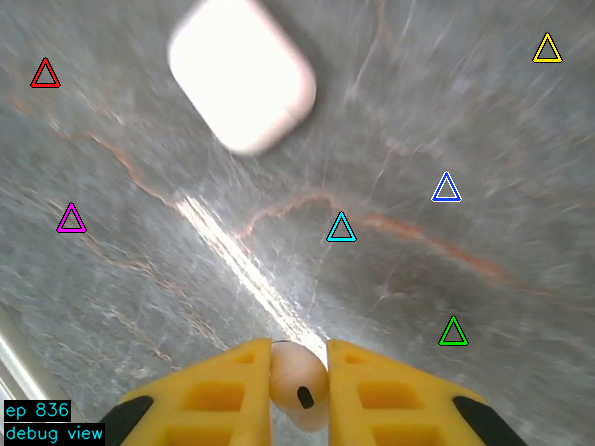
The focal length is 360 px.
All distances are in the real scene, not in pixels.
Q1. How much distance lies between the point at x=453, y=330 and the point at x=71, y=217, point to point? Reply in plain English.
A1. Around 18.2 centimeters.

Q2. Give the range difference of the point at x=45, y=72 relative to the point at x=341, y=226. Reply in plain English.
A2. Roughly 3.8 centimeters.

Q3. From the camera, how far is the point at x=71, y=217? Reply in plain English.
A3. Its depth is about 18.0 centimeters.

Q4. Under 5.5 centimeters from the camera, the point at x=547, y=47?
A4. no

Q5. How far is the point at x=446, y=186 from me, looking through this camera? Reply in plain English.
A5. I'd estimate 13.3 centimeters.

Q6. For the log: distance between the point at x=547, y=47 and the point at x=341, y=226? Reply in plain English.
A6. It comes to 9.4 centimeters.

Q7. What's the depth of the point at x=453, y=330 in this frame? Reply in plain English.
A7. Looks like 13.4 centimeters.

